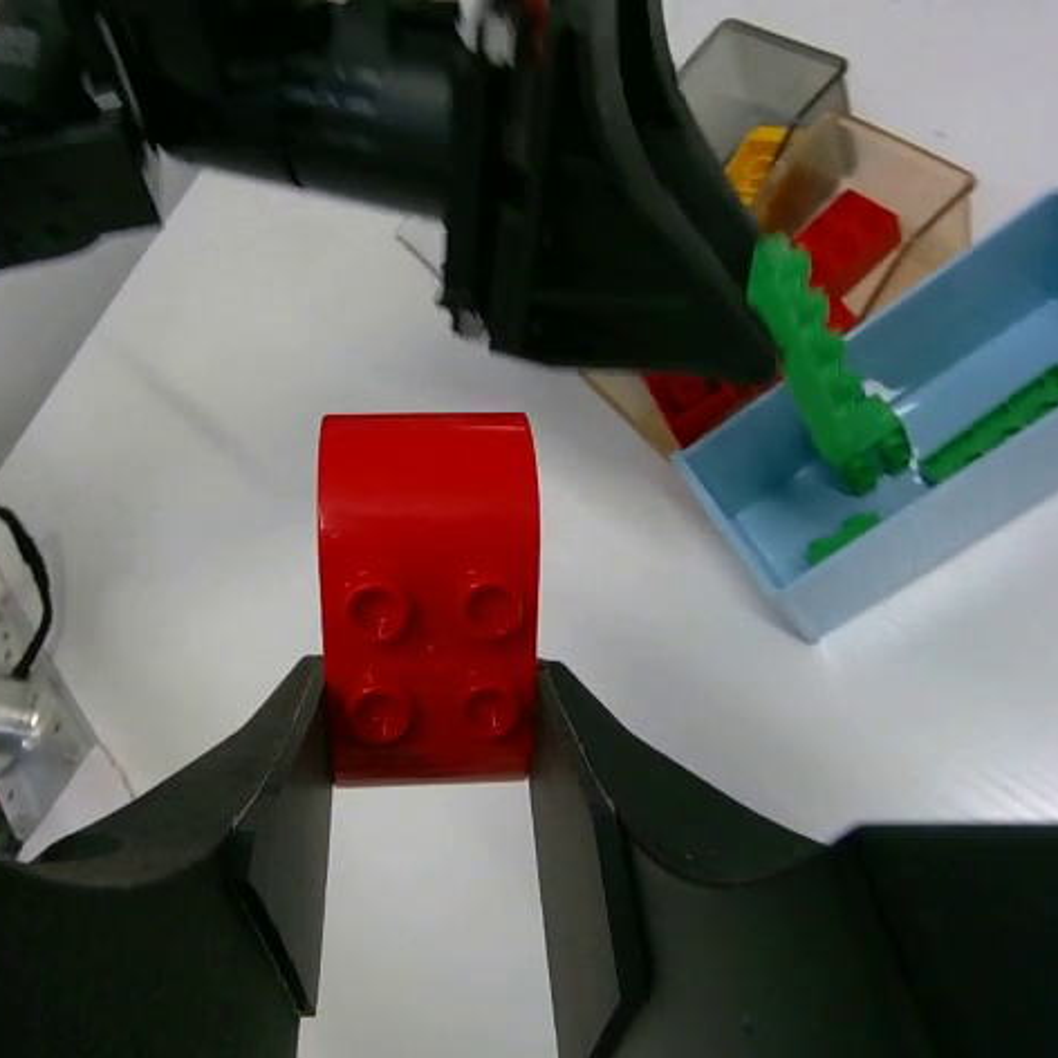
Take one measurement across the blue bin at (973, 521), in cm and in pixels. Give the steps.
True span ~ 9.6 cm
Opposite edges: (878, 315), (1019, 514)
Apparent span = sqrt((1019 - 878)**2 + (514 - 315)**2) = 244 px
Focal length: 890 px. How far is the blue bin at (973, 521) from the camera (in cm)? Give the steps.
Depth = focal length * true span / apparent span = 890 * 9.6 / 244 = 35.0 cm
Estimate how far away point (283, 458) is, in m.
0.60
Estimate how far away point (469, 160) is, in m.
0.23
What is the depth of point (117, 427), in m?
0.73
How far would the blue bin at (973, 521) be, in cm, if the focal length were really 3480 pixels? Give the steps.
Depth = focal length * true span / apparent span = 3480 * 9.6 / 244 = 136.9 cm
